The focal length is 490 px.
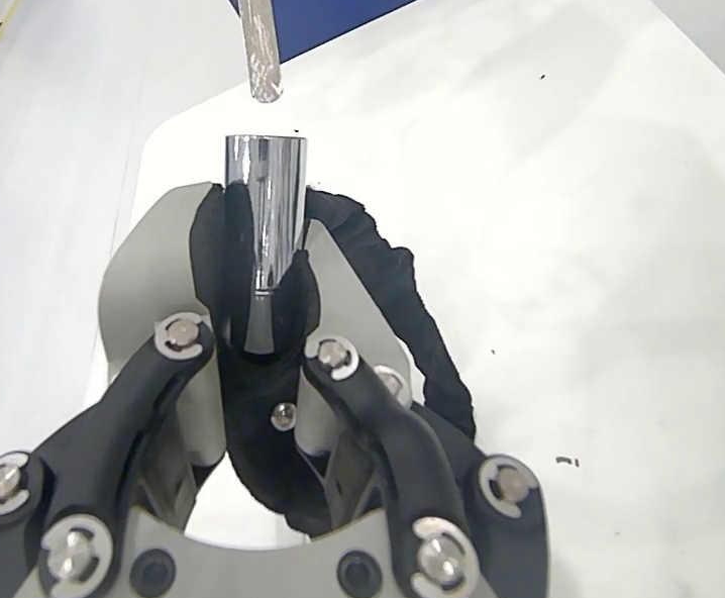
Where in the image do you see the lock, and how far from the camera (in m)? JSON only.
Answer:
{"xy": [263, 178], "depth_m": 0.102}

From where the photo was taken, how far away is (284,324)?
0.11m

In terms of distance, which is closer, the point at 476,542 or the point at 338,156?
the point at 476,542

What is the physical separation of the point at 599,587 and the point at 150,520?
304mm

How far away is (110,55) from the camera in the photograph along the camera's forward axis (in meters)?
2.16

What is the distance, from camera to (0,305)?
5.234 ft

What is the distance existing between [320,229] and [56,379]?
154.6 cm

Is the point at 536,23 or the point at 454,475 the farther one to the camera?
the point at 536,23

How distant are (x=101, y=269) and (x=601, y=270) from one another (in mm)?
1507

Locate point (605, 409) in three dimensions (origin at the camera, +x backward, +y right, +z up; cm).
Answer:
(-33.2, 14.5, -6.5)

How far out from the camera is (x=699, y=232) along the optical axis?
14.09 inches

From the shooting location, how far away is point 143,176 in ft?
1.98

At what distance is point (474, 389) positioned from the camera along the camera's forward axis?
361 mm

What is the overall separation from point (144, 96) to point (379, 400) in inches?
85.52

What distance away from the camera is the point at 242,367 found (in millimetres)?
111

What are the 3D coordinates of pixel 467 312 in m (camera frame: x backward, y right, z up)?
(-0.386, 0.076, -0.009)

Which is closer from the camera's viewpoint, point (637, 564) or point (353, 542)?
point (353, 542)

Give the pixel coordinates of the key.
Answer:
(257, 35)

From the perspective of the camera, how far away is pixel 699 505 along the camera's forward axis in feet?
0.98
